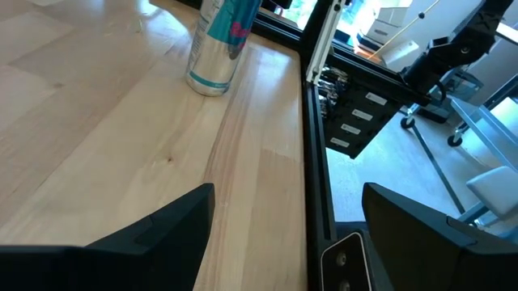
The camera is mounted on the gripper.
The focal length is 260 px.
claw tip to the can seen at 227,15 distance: 20.4 cm.
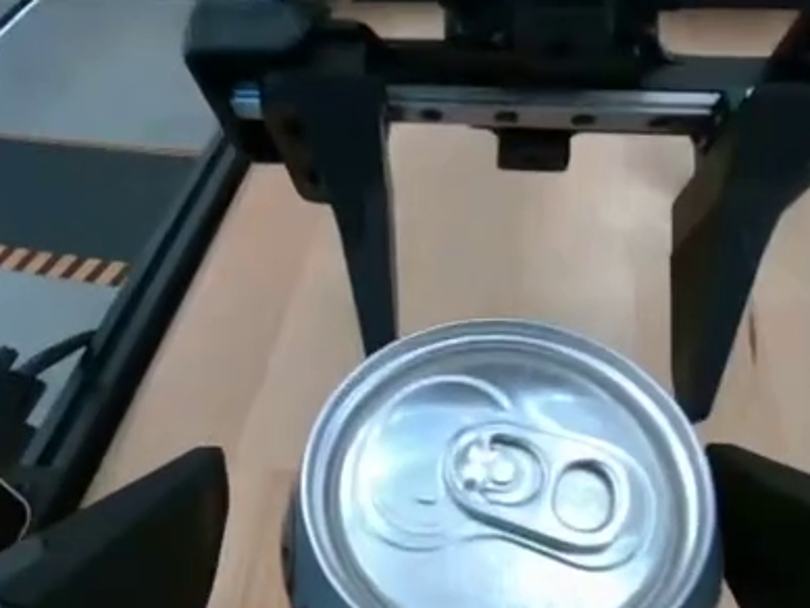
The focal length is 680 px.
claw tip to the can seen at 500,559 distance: 2.5 cm.
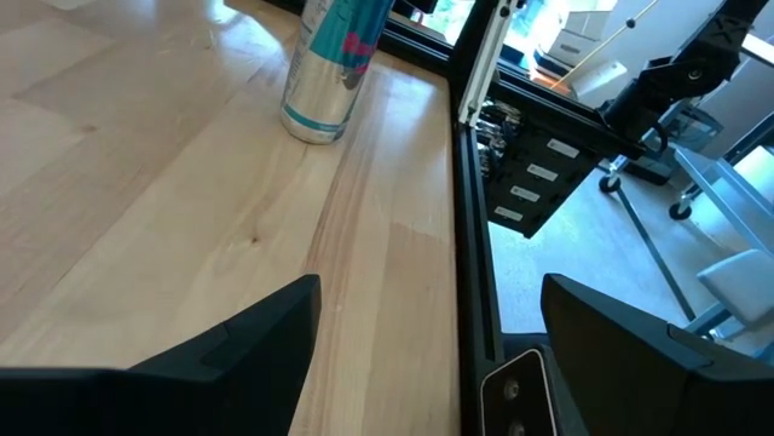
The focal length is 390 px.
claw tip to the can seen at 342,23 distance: 20.3 cm.
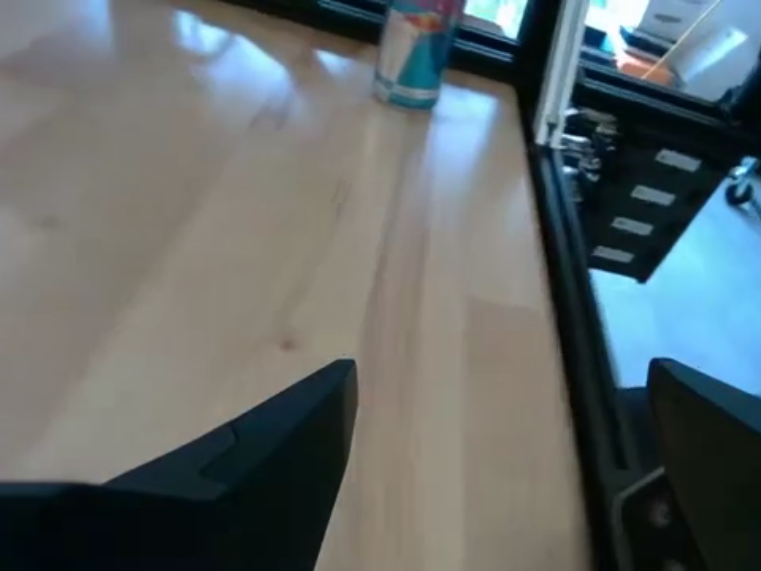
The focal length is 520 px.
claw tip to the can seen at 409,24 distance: 31.2 cm.
